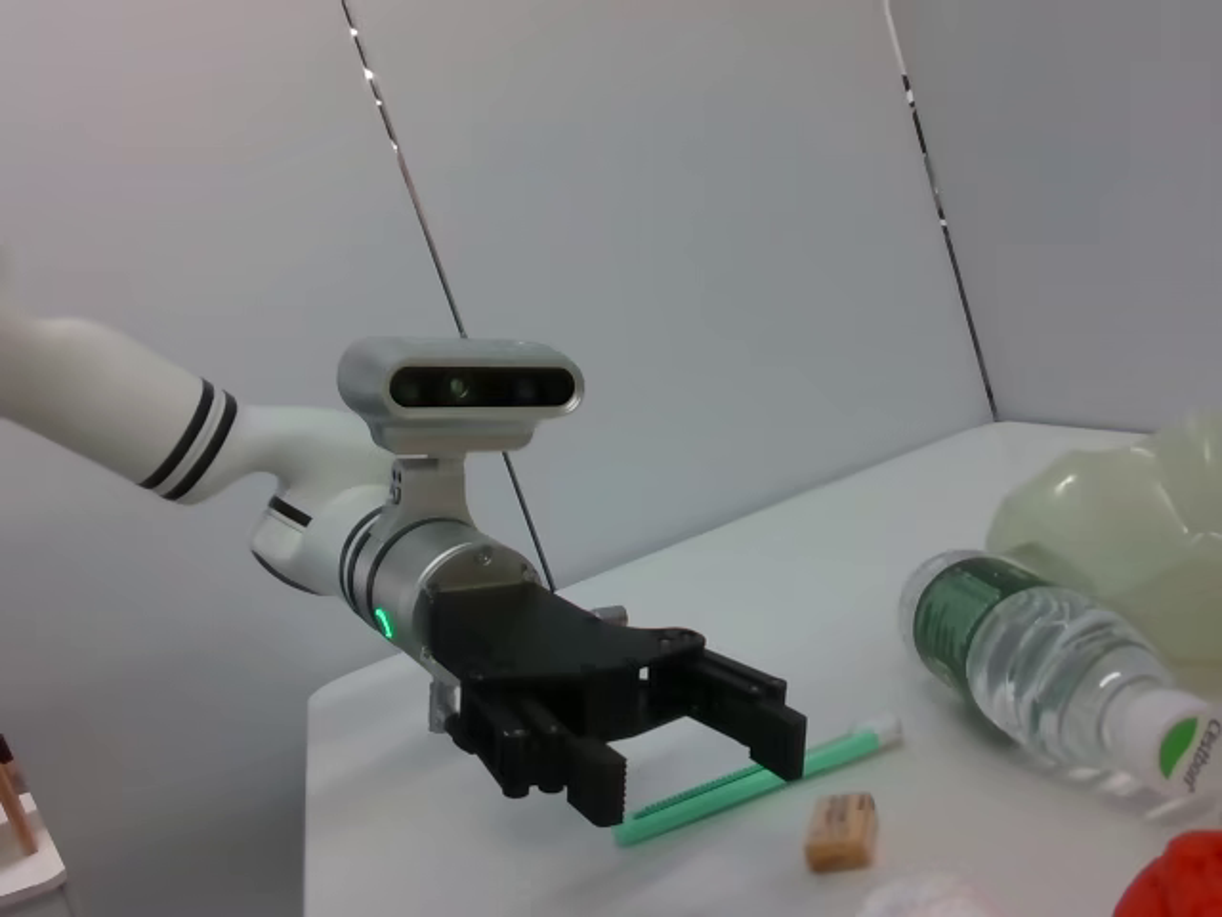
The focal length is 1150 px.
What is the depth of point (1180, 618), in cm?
46.9
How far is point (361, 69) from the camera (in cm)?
81.8
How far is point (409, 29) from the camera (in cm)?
82.4
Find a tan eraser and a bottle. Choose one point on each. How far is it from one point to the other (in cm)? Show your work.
Tan eraser: pixel (841, 831), depth ~ 41.8 cm
Bottle: pixel (1051, 660), depth ~ 41.4 cm
Difference across the image ~ 9.7 cm
Depth difference = 41.8 - 41.4 = 0.4 cm
Straight-line distance = sqrt(difference across the image**2 + depth difference**2) = sqrt(9.7**2 + 0.4**2) = 9.7 cm
